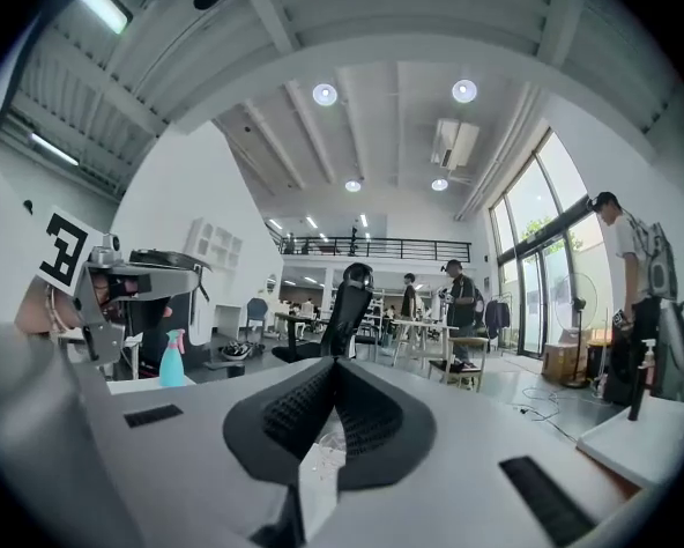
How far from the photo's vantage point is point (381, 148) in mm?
5045

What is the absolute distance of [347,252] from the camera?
7.062 metres

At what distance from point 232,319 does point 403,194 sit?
23.620 feet

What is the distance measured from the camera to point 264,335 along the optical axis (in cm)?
342.4

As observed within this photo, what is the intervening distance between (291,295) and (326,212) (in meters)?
3.884

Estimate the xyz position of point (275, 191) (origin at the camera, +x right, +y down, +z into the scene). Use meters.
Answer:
(-3.094, -3.860, 7.311)

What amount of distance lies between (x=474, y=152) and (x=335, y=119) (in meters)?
4.330

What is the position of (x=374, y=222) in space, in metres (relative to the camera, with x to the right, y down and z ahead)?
(1.382, -2.144, 7.010)

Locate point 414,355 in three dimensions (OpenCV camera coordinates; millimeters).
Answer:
(764, 862, 1673)

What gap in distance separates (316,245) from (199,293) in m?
6.141

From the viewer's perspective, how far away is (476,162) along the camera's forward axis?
162.72 inches

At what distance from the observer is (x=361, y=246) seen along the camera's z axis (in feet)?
22.735

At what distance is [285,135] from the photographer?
15.485ft

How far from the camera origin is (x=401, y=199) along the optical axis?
6.604 metres

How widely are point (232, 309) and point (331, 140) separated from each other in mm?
5876

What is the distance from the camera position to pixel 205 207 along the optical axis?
2267mm

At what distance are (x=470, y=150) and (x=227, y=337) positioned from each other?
7.294m

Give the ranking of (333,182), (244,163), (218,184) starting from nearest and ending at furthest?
(218,184) < (244,163) < (333,182)

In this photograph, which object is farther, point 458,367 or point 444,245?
point 444,245

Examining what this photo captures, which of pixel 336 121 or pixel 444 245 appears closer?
pixel 336 121

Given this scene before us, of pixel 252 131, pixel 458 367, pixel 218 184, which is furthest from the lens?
pixel 252 131

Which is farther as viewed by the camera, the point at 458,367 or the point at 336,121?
the point at 336,121

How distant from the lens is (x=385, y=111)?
12.352ft
